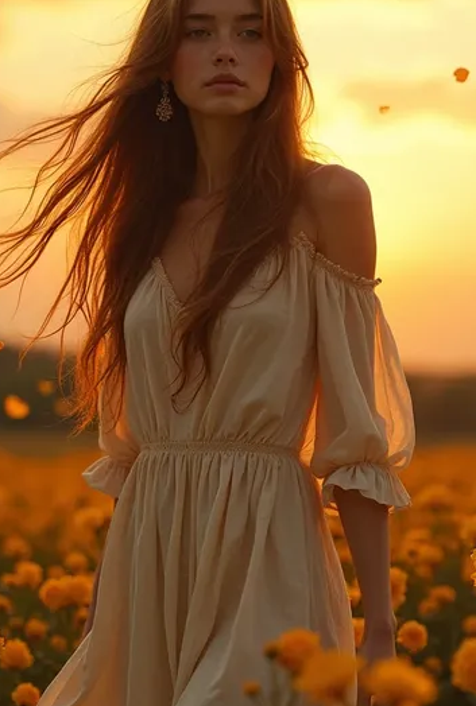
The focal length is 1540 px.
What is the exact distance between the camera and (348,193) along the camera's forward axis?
110 inches

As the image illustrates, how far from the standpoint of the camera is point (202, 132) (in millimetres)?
3095

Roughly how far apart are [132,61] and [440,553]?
2253 millimetres

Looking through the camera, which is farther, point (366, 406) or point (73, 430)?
point (73, 430)

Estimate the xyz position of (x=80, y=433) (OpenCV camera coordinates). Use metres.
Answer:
(-0.35, 0.18, 3.40)

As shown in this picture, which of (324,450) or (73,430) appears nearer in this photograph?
(324,450)

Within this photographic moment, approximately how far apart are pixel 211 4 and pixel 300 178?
390 mm

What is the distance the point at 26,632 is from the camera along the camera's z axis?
4.37 meters

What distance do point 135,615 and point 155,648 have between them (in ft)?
0.24

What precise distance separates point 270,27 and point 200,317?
0.60 meters

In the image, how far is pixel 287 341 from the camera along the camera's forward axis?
2.76m

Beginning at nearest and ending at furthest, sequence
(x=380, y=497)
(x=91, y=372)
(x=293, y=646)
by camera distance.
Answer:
(x=293, y=646), (x=380, y=497), (x=91, y=372)

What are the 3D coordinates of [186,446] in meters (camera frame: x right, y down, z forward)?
(-0.10, 0.18, 2.87)

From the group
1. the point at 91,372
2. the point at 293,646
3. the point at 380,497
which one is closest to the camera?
the point at 293,646

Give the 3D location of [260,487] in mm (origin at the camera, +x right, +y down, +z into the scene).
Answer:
(42, 244, 2792)

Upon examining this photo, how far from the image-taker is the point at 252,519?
279 cm

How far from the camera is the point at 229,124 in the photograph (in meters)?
3.05

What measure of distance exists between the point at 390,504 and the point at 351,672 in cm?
133

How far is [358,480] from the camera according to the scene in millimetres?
2690

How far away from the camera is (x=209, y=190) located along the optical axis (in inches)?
123

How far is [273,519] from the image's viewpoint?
2.76 meters

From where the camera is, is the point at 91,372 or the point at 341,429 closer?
the point at 341,429

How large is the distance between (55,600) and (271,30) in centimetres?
178
